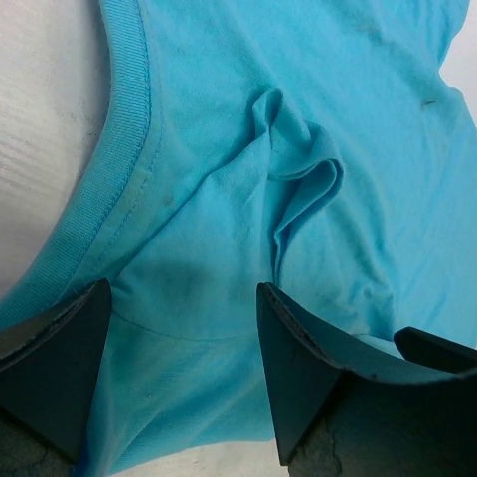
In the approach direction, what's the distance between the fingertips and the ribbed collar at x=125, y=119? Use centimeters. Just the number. 4.3
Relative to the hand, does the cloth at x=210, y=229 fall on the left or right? right
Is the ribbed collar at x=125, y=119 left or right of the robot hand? left
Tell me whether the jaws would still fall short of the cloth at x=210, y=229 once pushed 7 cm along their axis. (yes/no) no
